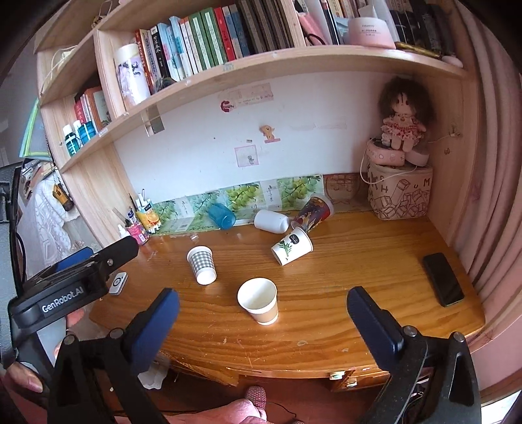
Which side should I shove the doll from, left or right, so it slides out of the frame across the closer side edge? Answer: left
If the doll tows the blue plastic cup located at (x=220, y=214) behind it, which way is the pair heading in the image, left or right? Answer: right
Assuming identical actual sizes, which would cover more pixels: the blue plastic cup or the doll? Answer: the doll
